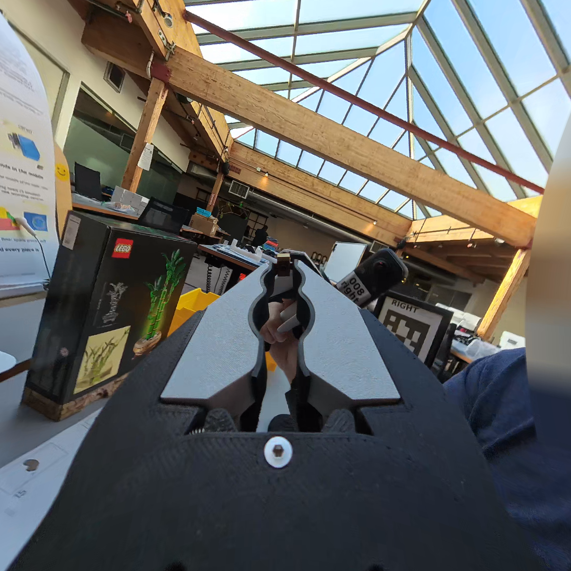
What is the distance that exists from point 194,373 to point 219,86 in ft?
17.286

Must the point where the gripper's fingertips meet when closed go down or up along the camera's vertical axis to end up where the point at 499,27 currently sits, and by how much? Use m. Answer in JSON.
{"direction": "up", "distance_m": 4.138}

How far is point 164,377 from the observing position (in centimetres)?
7.0

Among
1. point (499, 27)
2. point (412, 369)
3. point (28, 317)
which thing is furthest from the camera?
point (499, 27)

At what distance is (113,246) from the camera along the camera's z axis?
0.285m

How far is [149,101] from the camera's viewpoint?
13.071 feet

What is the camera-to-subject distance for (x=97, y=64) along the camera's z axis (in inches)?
164.33

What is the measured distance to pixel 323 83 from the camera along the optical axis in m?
4.056

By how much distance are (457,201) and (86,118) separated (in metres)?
7.074

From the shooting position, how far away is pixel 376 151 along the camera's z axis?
4.297 metres

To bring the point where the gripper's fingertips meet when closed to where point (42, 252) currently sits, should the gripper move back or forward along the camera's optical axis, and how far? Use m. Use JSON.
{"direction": "forward", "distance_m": 0.177}

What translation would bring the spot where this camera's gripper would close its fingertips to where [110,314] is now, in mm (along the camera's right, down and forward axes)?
(-234, 54, 169)

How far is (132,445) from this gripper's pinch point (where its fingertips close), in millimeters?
116

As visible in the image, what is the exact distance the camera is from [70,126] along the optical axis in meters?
4.213

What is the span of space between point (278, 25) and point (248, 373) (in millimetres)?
6719

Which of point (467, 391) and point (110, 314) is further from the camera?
point (467, 391)

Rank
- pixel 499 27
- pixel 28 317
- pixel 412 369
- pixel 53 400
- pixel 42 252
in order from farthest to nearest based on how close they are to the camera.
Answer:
pixel 499 27 > pixel 28 317 > pixel 42 252 > pixel 53 400 > pixel 412 369

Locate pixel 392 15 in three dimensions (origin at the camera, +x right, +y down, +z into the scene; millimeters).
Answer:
(1999, -5060, 4491)

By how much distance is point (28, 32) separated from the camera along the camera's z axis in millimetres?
3158

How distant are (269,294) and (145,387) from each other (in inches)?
2.81

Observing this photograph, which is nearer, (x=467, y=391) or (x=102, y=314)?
(x=102, y=314)

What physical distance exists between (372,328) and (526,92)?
6724 mm

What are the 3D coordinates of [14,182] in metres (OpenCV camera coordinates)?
(-0.348, -0.132, 0.307)

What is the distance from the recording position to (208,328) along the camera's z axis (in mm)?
87

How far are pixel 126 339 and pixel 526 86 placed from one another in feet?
22.129

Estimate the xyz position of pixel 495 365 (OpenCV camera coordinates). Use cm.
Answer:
(30.0, 11.4, 34.3)

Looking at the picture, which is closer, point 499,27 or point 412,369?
point 412,369
